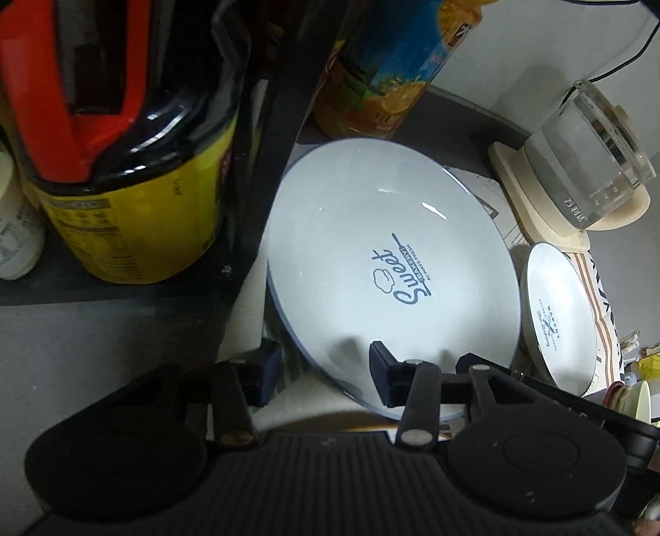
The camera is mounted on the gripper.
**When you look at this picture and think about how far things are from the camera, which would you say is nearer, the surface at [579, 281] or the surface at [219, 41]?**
surface at [219, 41]

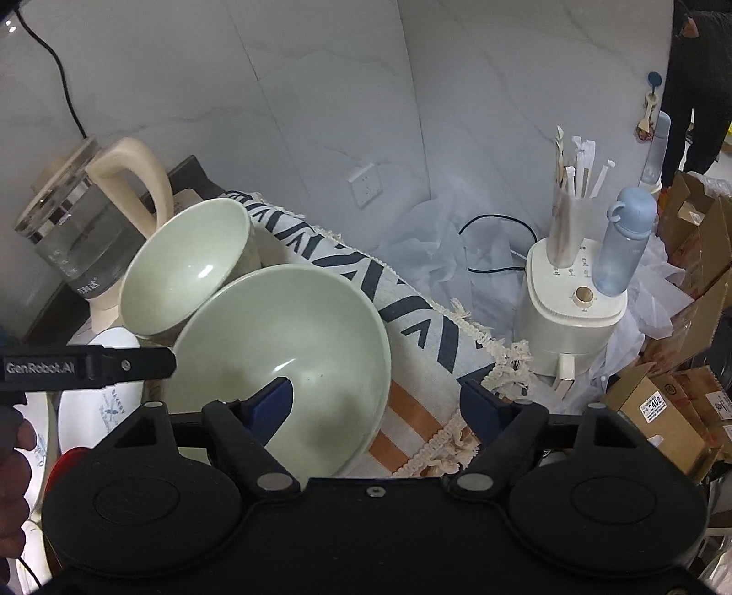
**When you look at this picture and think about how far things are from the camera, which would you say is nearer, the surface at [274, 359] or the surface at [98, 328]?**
surface at [274, 359]

